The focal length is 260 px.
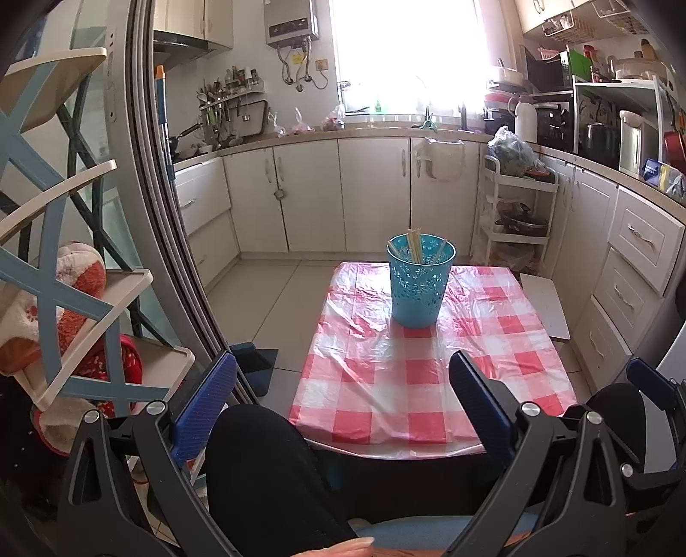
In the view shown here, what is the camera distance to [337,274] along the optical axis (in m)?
0.71

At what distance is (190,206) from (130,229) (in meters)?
0.93

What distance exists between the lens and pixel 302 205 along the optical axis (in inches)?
57.83

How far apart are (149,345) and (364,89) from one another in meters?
1.92

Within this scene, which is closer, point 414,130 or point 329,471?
point 329,471

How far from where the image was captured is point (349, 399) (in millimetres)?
389

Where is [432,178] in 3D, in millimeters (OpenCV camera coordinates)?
(473, -514, 1242)

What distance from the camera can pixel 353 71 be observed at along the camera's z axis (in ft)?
4.75

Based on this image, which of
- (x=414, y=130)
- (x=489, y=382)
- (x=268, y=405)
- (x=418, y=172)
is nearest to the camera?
(x=489, y=382)

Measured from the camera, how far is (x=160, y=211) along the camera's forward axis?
366 mm

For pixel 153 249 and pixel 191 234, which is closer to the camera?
pixel 153 249

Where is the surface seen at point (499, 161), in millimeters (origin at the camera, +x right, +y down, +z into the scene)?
(698, -516, 929)

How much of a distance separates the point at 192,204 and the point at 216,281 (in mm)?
530

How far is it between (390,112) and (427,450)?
1.93 metres

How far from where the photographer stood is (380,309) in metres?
0.58

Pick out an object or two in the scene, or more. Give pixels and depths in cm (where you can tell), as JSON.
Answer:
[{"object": "white trolley", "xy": [517, 214], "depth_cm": 108.8}, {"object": "blue perforated cup", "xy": [419, 281], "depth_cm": 44.6}, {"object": "red-and-white checked cloth", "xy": [429, 377], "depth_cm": 41.1}, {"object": "blue-and-white rack", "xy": [49, 285]}, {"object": "white board", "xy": [547, 304], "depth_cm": 74.2}]

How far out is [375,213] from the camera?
1.42m

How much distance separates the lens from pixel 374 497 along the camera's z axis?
53.5 centimetres
